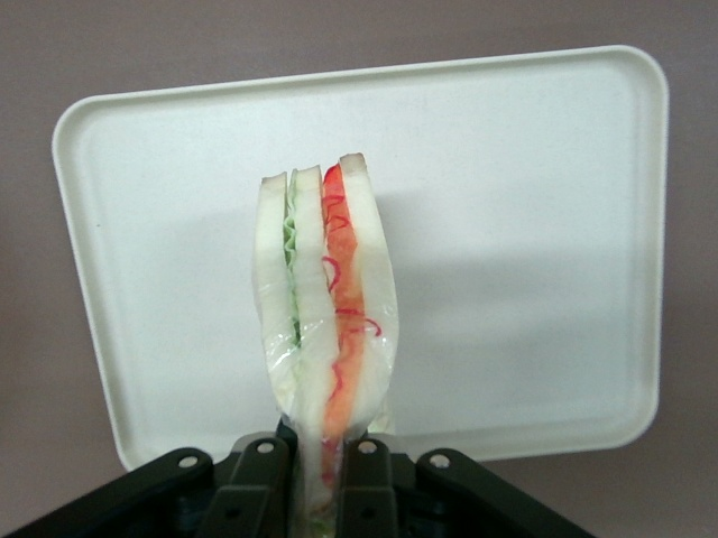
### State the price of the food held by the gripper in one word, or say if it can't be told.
Unknown

### Depth estimate for the sandwich at (327,335), please. Roughly is fine.
about 6 inches

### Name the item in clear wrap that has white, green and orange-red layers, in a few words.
A wrapped sandwich

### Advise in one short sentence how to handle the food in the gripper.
Grip it gently so the soft bread and filling don't get squashed.

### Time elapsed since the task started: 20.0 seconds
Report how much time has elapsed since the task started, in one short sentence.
20.0 seconds have elapsed since the task started.

